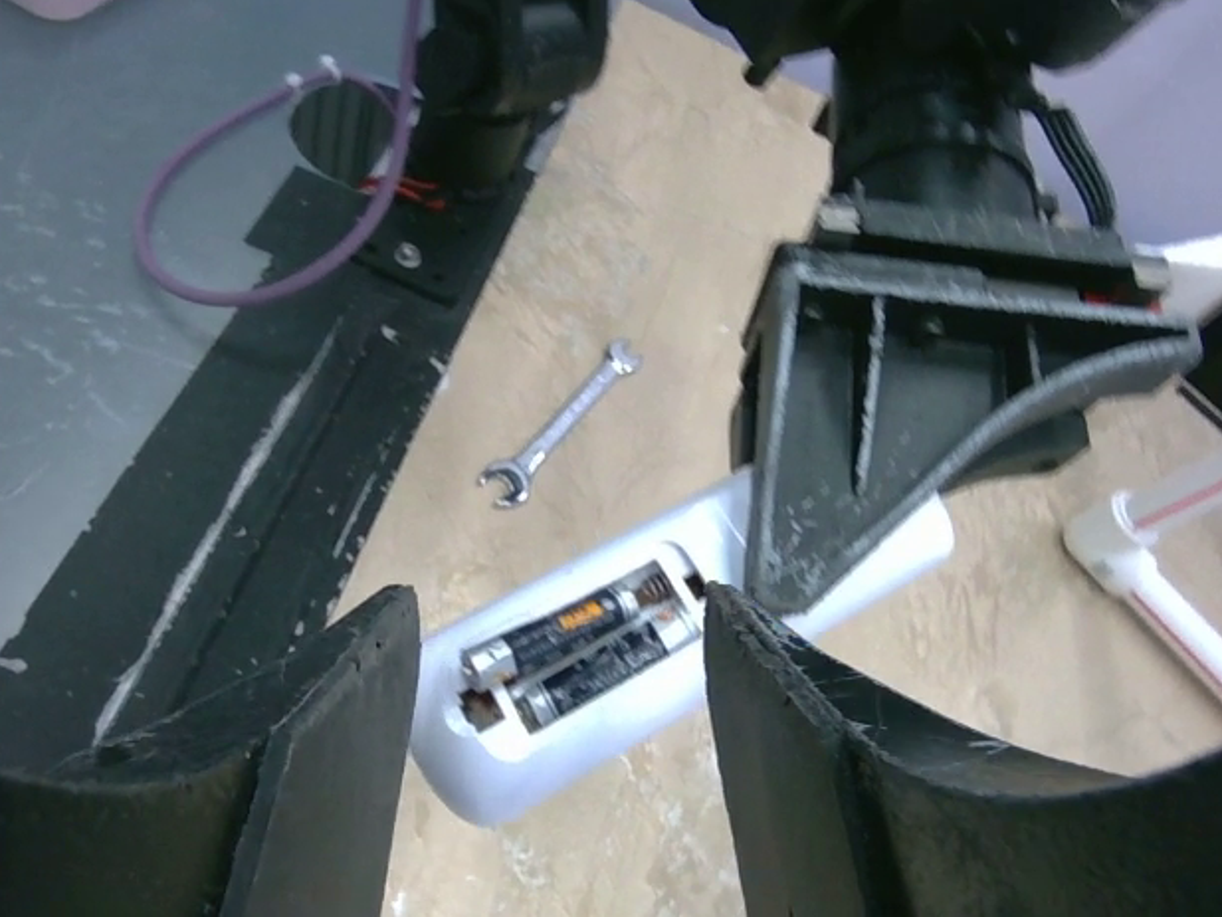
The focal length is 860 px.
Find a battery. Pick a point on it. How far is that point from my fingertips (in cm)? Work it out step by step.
Where the fingertips would meet: at (561, 605), depth ~ 14.8 cm
Battery: at (547, 698), depth ~ 18.8 cm
Ahead = object depth - fingertip depth = 18.8 - 14.8 = 4.0 cm
Right of the fingertips ~ -0.4 cm
Down from the fingertips ~ 2.7 cm
Distance = sqrt(ahead**2 + right**2 + down**2) = sqrt(4.0**2 + (-0.4)**2 + 2.7**2) = 4.8 cm
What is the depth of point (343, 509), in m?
0.407
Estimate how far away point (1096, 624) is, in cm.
51.7
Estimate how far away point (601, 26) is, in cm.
42.6
